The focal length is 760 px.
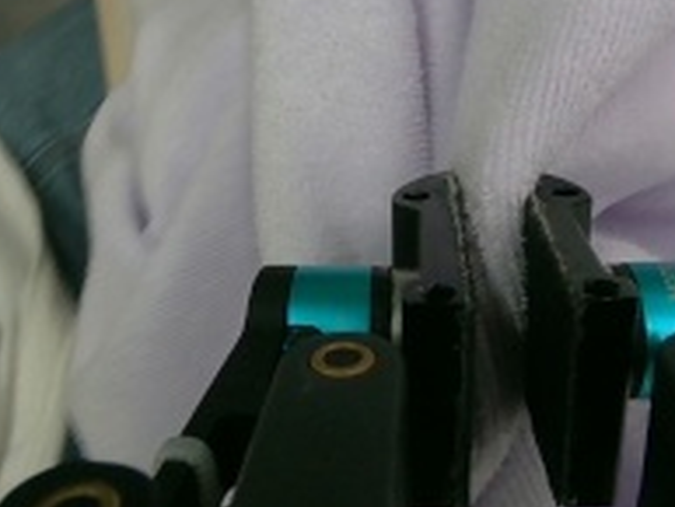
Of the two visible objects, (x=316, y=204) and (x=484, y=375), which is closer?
(x=484, y=375)

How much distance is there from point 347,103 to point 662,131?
66mm

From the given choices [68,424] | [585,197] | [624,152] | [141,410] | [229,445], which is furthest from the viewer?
[68,424]

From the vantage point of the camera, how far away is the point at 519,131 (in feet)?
0.394

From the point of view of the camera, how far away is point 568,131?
12.3 cm

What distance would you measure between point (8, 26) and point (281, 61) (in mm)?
1161

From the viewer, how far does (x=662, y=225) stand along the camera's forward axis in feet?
0.571

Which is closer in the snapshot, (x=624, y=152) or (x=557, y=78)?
(x=557, y=78)

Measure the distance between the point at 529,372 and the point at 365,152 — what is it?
0.216ft

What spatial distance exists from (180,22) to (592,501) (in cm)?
18.3

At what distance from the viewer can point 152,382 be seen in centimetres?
17.8

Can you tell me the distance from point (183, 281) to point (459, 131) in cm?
7.9

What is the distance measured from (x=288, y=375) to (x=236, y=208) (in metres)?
0.119

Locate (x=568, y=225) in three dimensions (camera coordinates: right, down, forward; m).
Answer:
(0.029, -0.003, 0.092)

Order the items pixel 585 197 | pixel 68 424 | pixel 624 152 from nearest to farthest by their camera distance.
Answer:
1. pixel 585 197
2. pixel 624 152
3. pixel 68 424

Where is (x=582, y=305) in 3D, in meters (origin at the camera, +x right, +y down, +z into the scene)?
(0.025, 0.005, 0.077)

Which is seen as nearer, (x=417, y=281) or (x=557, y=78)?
(x=417, y=281)

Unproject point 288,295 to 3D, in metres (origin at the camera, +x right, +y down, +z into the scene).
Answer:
(-0.005, 0.005, 0.088)

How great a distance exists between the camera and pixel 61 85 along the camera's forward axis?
0.373m

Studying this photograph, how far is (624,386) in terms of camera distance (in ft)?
0.259

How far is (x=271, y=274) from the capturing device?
0.298 feet

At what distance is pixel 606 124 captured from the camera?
0.463 feet

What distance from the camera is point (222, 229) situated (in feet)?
0.603
